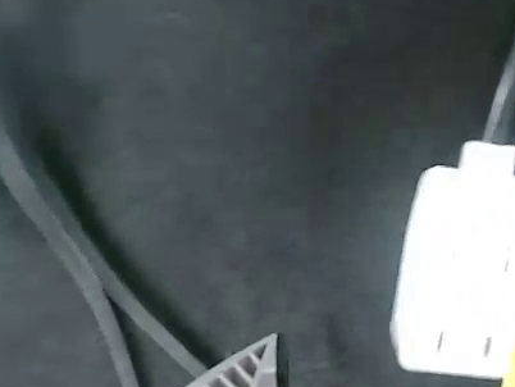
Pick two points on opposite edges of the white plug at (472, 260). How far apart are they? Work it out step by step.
Physical span ≈ 5.3 cm
Edges: (454, 373), (492, 144)
Span in the image = √((492 - 454)² + (373 - 144)²) = 232 px
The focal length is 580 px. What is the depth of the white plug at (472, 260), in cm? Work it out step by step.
Distance = focal length · physical span / span in the image = 580 · 5.3 / 232 = 13.2 cm
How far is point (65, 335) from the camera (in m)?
0.17
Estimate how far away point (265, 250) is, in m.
0.15
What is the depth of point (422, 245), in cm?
13.5
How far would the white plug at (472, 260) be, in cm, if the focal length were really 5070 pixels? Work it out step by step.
Distance = focal length · physical span / span in the image = 5070 · 5.3 / 232 = 115.8 cm
